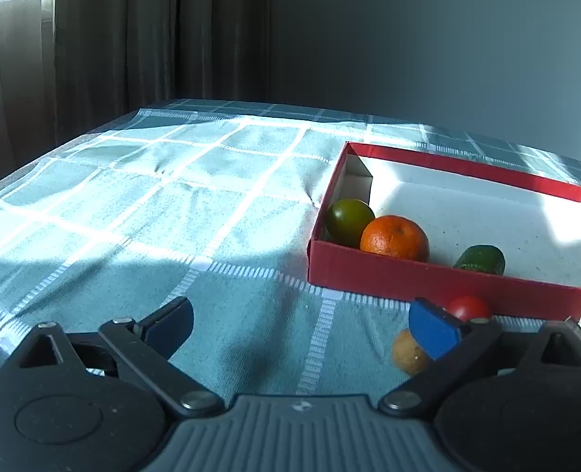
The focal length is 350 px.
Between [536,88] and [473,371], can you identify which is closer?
[473,371]

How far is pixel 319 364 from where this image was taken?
0.542 ft

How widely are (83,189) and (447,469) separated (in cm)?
35.9

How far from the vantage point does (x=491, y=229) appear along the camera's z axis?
274 mm

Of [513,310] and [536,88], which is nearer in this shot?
[513,310]

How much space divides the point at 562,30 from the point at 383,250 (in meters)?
1.109

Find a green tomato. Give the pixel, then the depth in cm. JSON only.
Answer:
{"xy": [351, 219], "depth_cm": 23.0}

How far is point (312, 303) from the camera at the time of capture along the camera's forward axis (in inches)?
7.96

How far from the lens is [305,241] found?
0.826ft

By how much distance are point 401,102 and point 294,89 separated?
40.8cm

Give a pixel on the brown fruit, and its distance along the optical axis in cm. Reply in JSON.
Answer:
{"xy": [407, 352], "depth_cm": 15.2}

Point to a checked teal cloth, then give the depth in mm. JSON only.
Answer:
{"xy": [172, 210], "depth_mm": 279}

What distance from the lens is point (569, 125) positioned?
80.3 cm

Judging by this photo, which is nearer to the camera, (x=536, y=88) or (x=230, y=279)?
(x=230, y=279)

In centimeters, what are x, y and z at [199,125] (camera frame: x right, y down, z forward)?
(-13.6, -16.3, 48.5)

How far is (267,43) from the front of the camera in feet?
3.827

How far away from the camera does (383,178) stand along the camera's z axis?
34.8 centimetres

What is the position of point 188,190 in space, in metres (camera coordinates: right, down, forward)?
(-0.094, -0.041, 0.308)

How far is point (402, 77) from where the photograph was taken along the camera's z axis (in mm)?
1029

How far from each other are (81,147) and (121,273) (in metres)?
0.300
